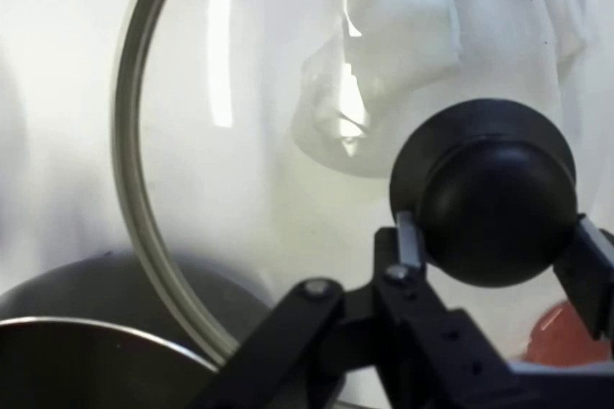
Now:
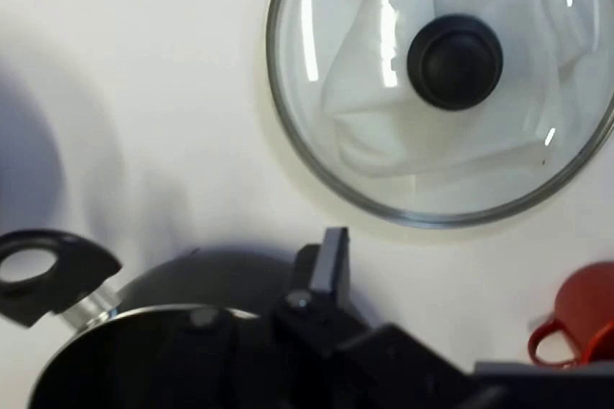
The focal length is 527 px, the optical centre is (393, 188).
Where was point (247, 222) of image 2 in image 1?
[175, 222]
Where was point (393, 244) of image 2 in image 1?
[350, 261]
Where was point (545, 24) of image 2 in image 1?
[544, 10]
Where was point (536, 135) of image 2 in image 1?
hidden
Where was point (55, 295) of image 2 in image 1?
out of view
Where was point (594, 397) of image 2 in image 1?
on the gripper
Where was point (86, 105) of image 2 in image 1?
out of view
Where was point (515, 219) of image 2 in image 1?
hidden
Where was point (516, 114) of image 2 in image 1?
hidden
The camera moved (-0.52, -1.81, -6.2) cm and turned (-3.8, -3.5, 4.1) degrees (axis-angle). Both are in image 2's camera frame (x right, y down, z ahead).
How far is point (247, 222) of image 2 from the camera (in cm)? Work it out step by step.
In image 1: (175, 222)
Lens distortion: small
With the camera's turn undone = (175, 222) rotated by (3.8, 3.5, -4.1) degrees = (214, 201)
Disparity in x = 214 − 247 = -33 px
Pixels from centre = 214 − 393 = -179 px
Depth = (focal length × move right − pixels from centre × move ahead) ÷ disparity = (527 × (-0.52) − (-179) × (-6.2)) ÷ (-33) = (-274.04 − 1109.8) ÷ (-33) = -1383.84 ÷ (-33) = 41.9 cm
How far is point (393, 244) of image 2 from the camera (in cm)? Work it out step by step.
In image 1: (350, 261)
Lens distortion: small
With the camera's turn undone = (350, 261) rotated by (3.8, 3.5, -4.1) degrees = (386, 227)
Disparity in y = 227 − 244 = -17 px
Pixels from centre = 227 − 188 = 39 px
Depth = (focal length × move down − pixels from centre × move ahead) ÷ disparity = (527 × (-1.81) − 39 × (-6.2)) ÷ (-17) = (-953.87 − (-241.8)) ÷ (-17) = -712.07 ÷ (-17) = 41.9 cm
